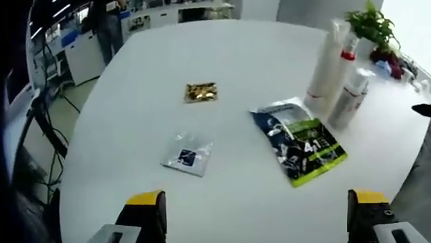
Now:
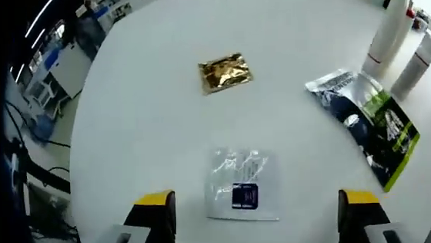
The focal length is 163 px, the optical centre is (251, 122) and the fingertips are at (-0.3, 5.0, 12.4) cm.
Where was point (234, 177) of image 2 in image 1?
[184, 147]
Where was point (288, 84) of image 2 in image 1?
[238, 106]
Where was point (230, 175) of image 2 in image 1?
[183, 145]
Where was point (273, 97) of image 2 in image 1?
[225, 112]
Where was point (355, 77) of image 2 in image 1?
[292, 107]
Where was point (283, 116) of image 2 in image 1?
[227, 123]
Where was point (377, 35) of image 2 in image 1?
[313, 75]
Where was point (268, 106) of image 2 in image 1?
[220, 116]
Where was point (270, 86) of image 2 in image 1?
[226, 106]
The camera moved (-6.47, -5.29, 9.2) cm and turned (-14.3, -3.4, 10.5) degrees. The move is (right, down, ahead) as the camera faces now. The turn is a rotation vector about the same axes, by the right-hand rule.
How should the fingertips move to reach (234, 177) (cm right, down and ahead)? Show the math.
In image 1: (184, 147)
Lens distortion: small
Corrected for the turn = (184, 147) rotated by (14.3, 3.4, -10.5) degrees = (198, 117)
Parallax in y = 117 - 177 = -60 px
Pixels from centre = 117 - 122 = -5 px
Depth = (focal length * move down - pixels from centre * move ahead) / parallax = (163 * (-5.29) - (-5) * 9.2) / (-60) = (-862.27 - (-46)) / (-60) = -816.27 / (-60) = 13.6 cm
Right of the camera ≈ -1.6 cm
Down from the camera ≈ 4.8 cm
Offset = (right, down, depth) - fingertips = (-1.6, 4.8, 13.6) - (-0.3, 5.0, 12.4) = (-1.3, -0.2, 1.2) cm
If I closed now, would that point be between the fingertips? maybe
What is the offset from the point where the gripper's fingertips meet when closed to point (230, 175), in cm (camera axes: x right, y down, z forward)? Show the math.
In image 1: (183, 145)
Lens distortion: small
Corrected for the turn = (183, 145) rotated by (14.3, 3.4, -10.5) degrees = (196, 115)
Parallax in y = 115 - 175 = -60 px
Pixels from centre = 115 - 122 = -7 px
Depth = (focal length * move down - pixels from centre * move ahead) / parallax = (163 * (-5.29) - (-7) * 9.2) / (-60) = (-862.27 - (-64.4)) / (-60) = -797.87 / (-60) = 13.3 cm
Right of the camera ≈ -1.8 cm
Down from the camera ≈ 4.5 cm
Offset = (right, down, depth) - fingertips = (-1.8, 4.5, 13.3) - (-0.3, 5.0, 12.4) = (-1.5, -0.5, 0.9) cm
If I closed now, would that point be between the fingertips? maybe
